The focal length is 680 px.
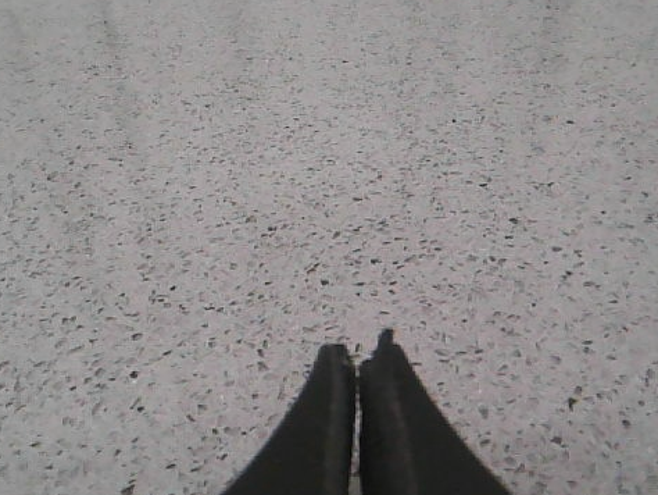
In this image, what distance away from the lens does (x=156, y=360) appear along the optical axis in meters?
0.188

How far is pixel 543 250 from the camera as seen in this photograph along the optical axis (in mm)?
209

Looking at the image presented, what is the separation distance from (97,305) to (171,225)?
40 millimetres

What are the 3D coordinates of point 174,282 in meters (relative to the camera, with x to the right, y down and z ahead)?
(-0.047, 0.011, 0.213)

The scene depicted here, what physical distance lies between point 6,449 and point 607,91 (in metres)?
0.256

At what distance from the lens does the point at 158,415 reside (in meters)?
0.174

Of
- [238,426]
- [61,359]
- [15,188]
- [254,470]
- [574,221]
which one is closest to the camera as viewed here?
[254,470]

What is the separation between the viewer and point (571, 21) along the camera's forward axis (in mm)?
355

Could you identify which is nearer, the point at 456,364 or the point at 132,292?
the point at 456,364

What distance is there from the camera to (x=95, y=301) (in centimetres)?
20.9

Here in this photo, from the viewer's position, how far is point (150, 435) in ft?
0.557

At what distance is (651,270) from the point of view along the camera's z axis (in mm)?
199

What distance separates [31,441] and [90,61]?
0.237 meters

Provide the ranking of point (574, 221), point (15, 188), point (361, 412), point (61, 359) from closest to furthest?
point (361, 412) → point (61, 359) → point (574, 221) → point (15, 188)

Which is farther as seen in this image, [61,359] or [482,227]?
[482,227]

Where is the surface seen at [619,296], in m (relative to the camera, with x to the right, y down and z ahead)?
(0.082, 0.014, 0.191)

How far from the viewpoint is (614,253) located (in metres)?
0.206

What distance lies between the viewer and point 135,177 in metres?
0.263

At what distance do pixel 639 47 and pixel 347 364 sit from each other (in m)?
0.286

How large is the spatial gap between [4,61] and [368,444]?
0.340 metres

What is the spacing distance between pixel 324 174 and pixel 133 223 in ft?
0.226

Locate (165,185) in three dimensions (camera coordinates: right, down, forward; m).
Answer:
(-0.060, -0.023, 0.256)

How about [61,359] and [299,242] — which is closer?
[61,359]
